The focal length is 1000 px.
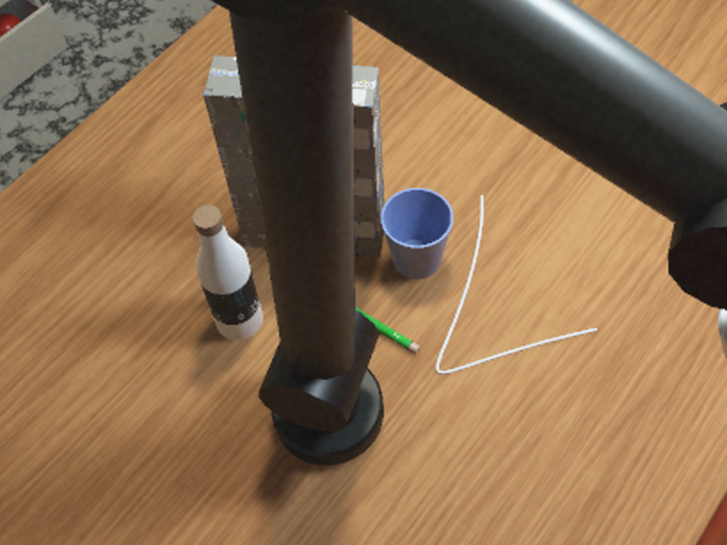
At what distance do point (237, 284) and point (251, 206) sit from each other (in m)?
0.134

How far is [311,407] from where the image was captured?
1.052 m

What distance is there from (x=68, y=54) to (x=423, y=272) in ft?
5.237

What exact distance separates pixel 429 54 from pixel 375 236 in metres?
0.706

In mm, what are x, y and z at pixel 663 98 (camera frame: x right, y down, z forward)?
(179, -104, 589)

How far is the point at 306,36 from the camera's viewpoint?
0.604m

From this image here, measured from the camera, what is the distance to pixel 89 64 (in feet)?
8.267

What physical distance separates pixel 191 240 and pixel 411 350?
0.338 meters

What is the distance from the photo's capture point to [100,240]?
4.437 feet

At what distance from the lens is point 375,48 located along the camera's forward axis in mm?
1513

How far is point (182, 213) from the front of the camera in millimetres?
1369

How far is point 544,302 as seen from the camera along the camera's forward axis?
127.3 centimetres

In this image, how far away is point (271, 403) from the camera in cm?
108.2

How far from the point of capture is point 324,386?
103.1 centimetres

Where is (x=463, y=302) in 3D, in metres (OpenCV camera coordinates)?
(0.127, 0.039, 1.275)

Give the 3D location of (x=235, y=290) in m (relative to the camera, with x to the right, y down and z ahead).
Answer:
(-0.148, 0.021, 1.167)
